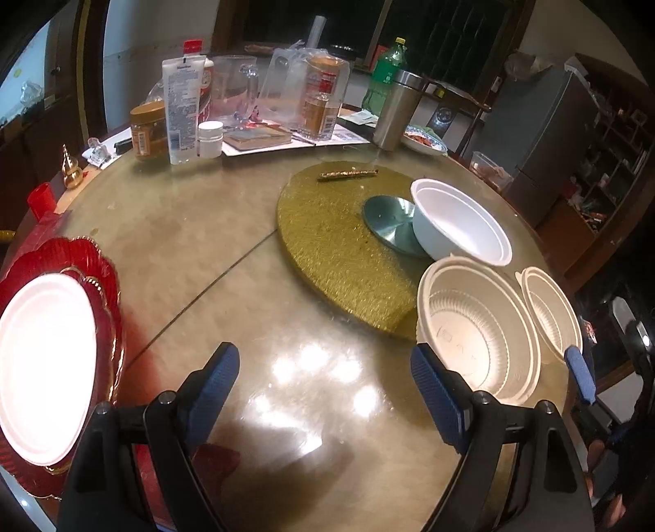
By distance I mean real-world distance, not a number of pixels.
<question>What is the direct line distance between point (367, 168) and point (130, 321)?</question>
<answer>about 39.8 centimeters</answer>
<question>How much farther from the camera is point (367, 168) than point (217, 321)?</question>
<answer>about 19.1 centimeters</answer>
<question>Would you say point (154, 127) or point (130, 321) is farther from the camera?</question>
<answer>point (154, 127)</answer>
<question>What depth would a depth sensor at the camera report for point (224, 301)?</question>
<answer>about 21.7 centimeters</answer>
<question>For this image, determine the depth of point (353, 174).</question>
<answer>about 36.3 centimeters</answer>
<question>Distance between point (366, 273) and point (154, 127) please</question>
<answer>about 34.8 centimeters</answer>
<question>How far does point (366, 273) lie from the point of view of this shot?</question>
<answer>about 25.2 centimeters</answer>
